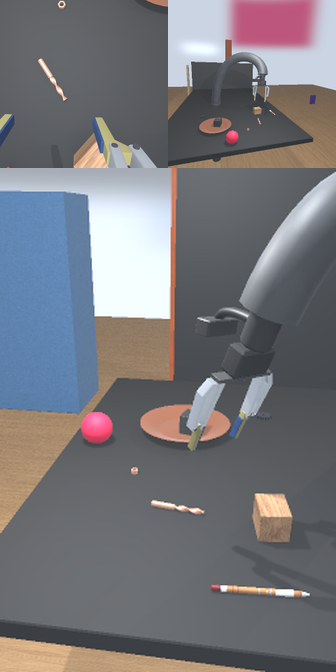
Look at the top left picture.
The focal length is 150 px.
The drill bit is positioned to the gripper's left.
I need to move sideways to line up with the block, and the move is two inches right.
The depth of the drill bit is eleven inches.
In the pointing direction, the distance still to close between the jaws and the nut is eight inches.
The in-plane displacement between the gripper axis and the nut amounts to zero inches right and six inches up.
